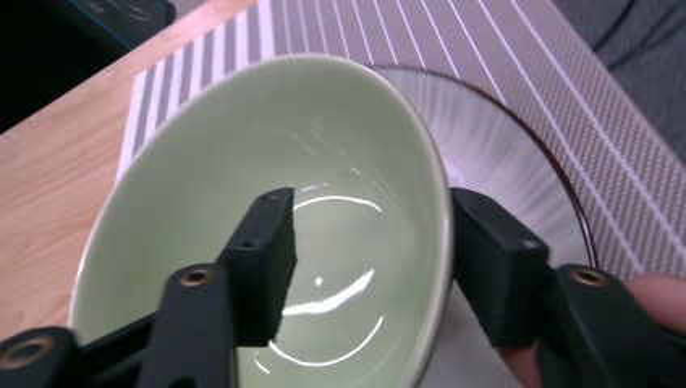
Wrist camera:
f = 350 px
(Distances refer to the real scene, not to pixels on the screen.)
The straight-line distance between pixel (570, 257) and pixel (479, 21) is 13 centimetres.
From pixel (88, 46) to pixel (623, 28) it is 156 centimetres.
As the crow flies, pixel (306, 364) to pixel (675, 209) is 14 centimetres.
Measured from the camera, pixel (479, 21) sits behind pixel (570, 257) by 8 centimetres.
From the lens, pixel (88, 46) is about 118 centimetres away.
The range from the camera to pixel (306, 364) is 14 centimetres.
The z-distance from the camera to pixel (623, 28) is 82 centimetres.
